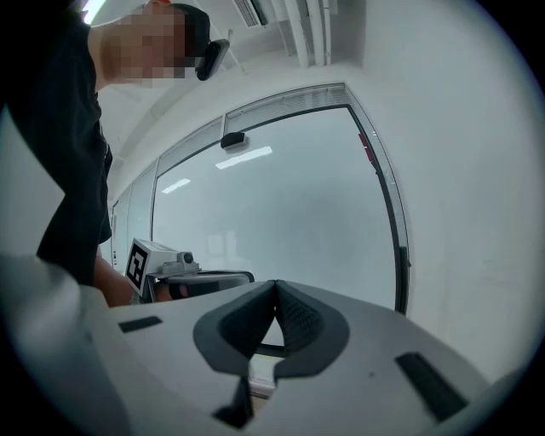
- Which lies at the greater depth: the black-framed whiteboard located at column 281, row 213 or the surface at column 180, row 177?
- the surface at column 180, row 177
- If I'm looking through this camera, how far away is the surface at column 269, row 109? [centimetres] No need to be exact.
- About 86 cm from the camera.
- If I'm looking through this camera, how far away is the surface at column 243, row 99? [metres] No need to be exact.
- 0.91 m or so.
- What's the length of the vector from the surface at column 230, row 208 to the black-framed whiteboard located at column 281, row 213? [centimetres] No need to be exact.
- 20 cm
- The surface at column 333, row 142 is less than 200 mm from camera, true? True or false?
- False.
